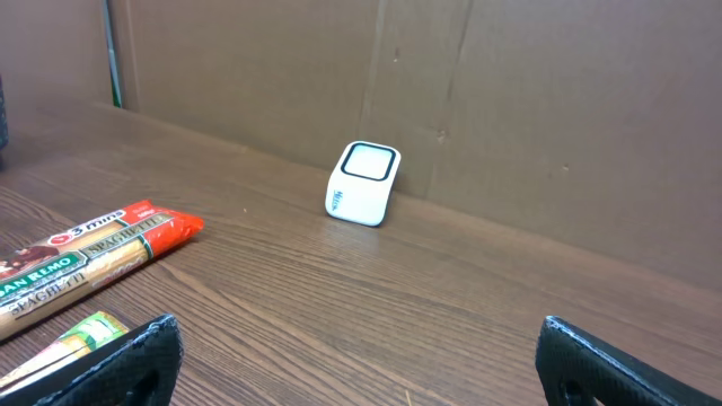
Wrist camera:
**Is the quick-cook pasta packet at pixel (61,268) within a radius of 0.7 meters around the gripper fingertips? Format: JSON**
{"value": true}

